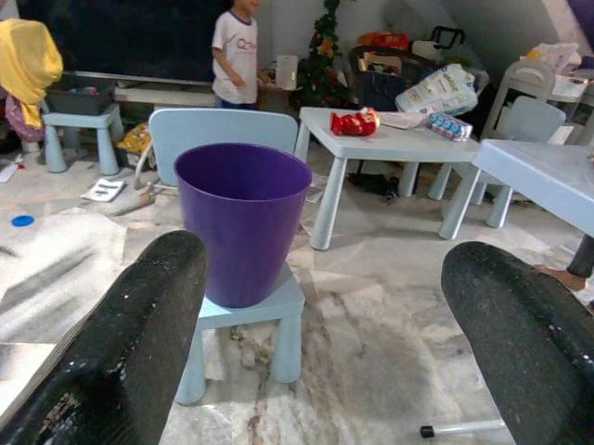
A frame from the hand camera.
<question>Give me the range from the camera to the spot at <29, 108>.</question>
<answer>The camera is 169.2 cm from the spot at <29, 108>.</answer>
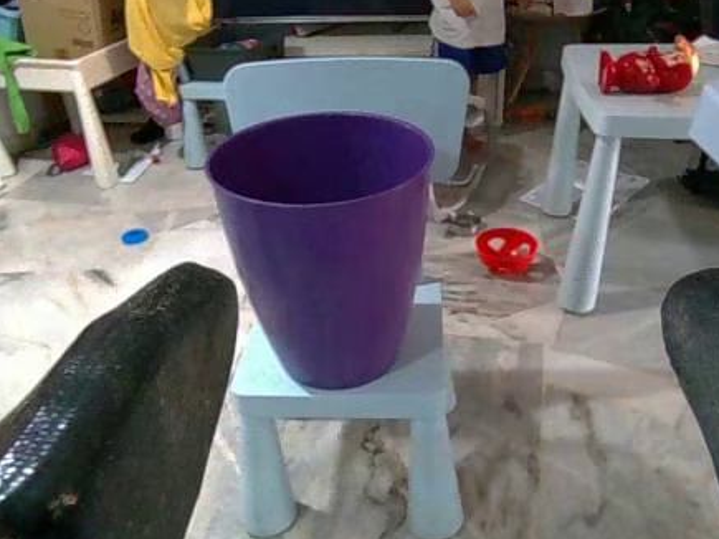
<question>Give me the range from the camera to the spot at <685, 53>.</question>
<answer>The camera is 131.4 cm from the spot at <685, 53>.</answer>
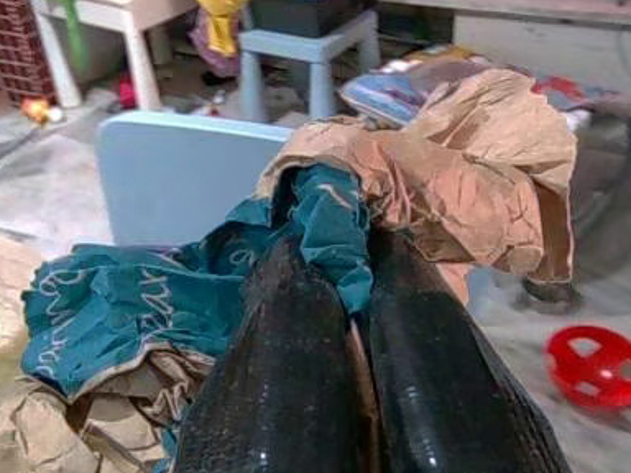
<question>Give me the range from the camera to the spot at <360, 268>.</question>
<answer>The camera is 7.8 cm from the spot at <360, 268>.</answer>
